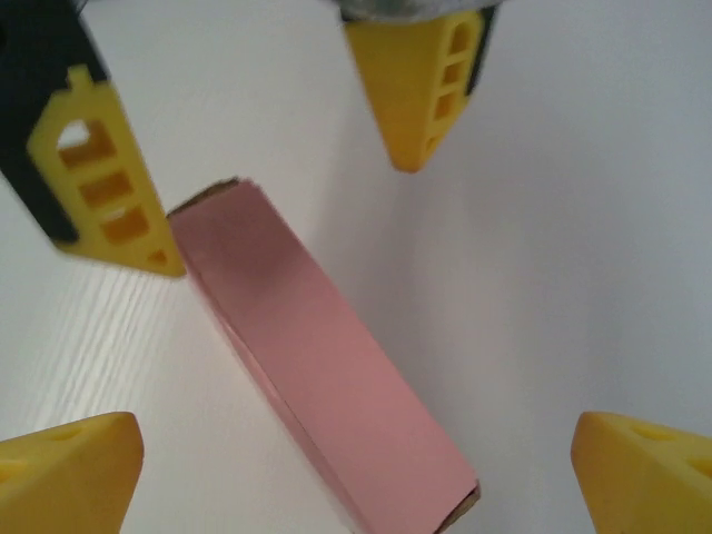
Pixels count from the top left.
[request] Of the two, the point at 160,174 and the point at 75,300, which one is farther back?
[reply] The point at 160,174.
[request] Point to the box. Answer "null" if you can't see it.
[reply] 323,356
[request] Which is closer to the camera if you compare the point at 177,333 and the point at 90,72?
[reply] The point at 90,72.
